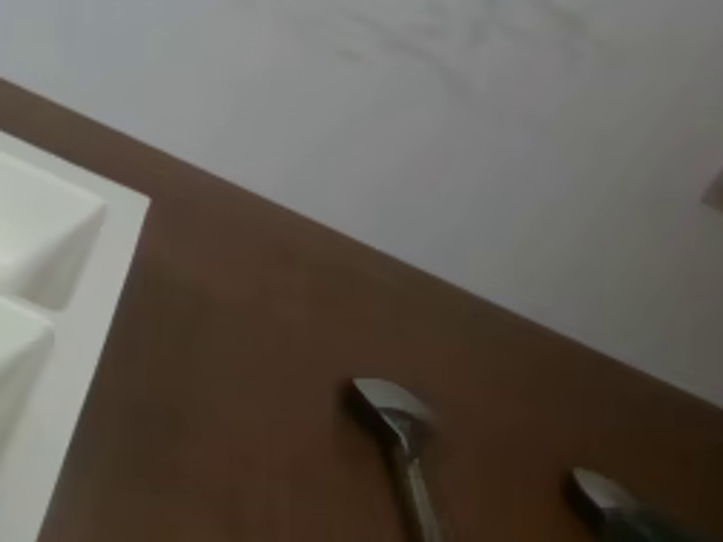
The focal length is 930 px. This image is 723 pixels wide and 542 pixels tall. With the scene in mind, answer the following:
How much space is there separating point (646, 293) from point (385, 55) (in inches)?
9.67

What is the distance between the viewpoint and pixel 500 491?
489 millimetres

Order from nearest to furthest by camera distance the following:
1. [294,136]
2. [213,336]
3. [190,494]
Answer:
[190,494] → [213,336] → [294,136]

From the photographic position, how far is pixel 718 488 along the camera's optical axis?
621 mm

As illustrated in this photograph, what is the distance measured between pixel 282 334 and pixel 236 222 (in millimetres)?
107

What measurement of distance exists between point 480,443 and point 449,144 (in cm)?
20.4

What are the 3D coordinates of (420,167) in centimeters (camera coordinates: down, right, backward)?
(-6.9, 3.6, -63.7)

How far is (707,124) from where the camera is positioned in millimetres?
632

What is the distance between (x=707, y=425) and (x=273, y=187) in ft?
1.086

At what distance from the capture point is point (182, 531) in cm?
34.5

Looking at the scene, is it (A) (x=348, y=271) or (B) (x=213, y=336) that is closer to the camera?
(B) (x=213, y=336)

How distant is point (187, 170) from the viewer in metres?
0.606

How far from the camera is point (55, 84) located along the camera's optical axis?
586mm

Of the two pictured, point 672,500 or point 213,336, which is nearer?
point 213,336

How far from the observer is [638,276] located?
68.4 cm

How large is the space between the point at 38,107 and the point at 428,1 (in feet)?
0.829

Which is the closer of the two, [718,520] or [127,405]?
[127,405]

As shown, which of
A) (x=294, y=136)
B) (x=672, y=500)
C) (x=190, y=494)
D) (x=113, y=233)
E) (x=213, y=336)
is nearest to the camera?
(x=190, y=494)

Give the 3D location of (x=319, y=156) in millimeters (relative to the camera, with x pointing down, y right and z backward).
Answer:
(-77, -29, -628)

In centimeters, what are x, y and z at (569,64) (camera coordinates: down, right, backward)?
(-12.8, 12.3, -60.8)

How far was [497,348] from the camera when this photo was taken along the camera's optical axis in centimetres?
62.6

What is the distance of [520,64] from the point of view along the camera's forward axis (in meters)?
0.606

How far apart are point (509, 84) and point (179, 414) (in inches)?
12.79
